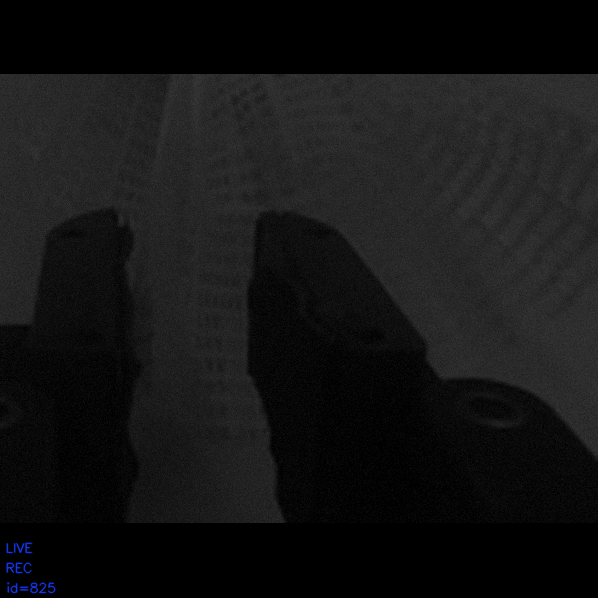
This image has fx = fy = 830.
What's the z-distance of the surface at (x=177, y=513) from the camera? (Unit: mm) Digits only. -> 119
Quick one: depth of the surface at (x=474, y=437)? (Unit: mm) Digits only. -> 70
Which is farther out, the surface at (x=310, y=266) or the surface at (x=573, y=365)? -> surface at (x=573, y=365)
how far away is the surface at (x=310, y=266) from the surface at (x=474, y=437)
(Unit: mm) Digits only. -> 24
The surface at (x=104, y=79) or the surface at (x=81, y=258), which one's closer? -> surface at (x=81, y=258)
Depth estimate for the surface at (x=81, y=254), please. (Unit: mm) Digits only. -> 82
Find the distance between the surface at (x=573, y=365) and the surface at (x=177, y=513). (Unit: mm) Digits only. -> 72
